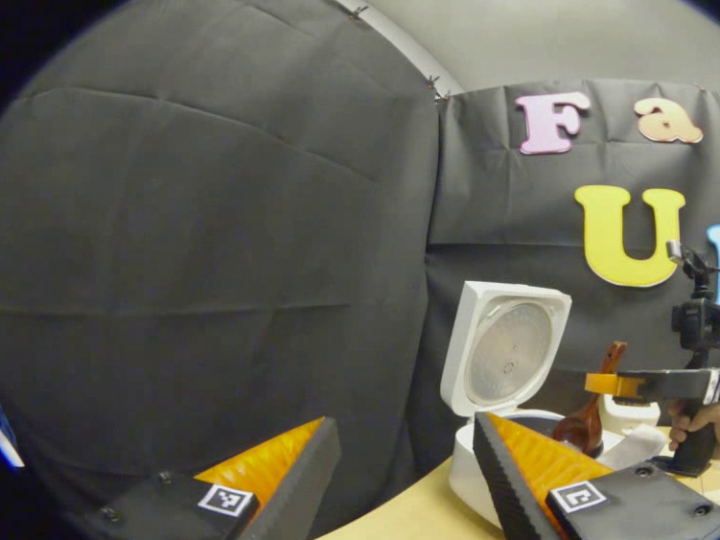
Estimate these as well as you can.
Query: Which is farther out, the point at (436, 301) or the open rice cooker near (506, 360)? Answer in JSON.
Result: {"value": "point at (436, 301)"}
Query: Kindly provide the distance between the point at (436, 301) and the open rice cooker near (506, 360). [centimetres] A rough figure will do. Answer in JSON.
Result: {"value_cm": 58}
Query: What distance is the point at (491, 124) from the camera at? [centimetres] A rough figure will do. Answer in JSON.
Result: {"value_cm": 104}
Query: The point at (177, 169) is it farther from camera than the point at (526, 448)? Answer in JSON.
Result: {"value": true}
Query: Is the point at (564, 260) in excess of 40cm from the lens? Answer in JSON.
Result: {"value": true}
Query: Is it more than 33cm from the camera to the point at (546, 259)? Answer in JSON.
Result: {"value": true}
Query: the depth at the point at (590, 82)? [centimetres] A rough figure will do. Answer in JSON.
Result: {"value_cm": 73}
